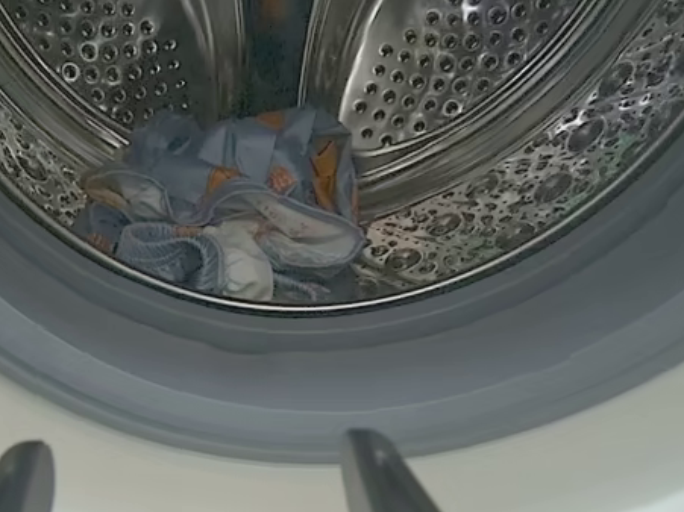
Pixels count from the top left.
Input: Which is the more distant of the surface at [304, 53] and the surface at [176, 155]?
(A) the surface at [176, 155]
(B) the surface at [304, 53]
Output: B
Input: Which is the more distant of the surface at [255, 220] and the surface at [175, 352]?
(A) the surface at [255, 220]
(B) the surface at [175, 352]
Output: A
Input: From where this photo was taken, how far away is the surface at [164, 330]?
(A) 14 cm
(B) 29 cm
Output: B
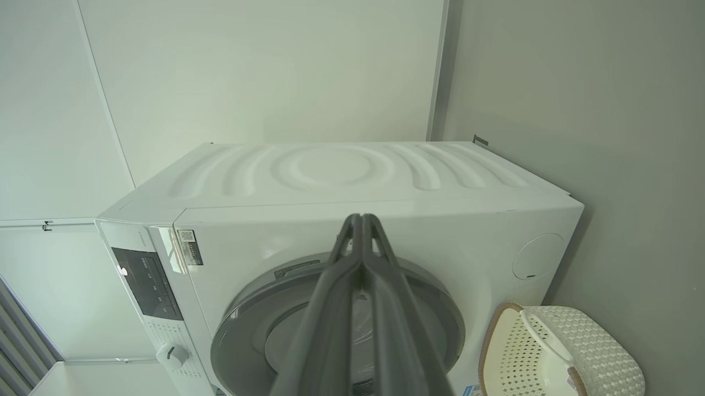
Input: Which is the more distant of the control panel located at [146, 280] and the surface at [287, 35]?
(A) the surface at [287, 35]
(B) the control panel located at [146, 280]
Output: A
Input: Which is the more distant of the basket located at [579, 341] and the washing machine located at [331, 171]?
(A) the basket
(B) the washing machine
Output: B
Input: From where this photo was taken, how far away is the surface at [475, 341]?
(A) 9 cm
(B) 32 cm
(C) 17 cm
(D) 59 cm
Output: D
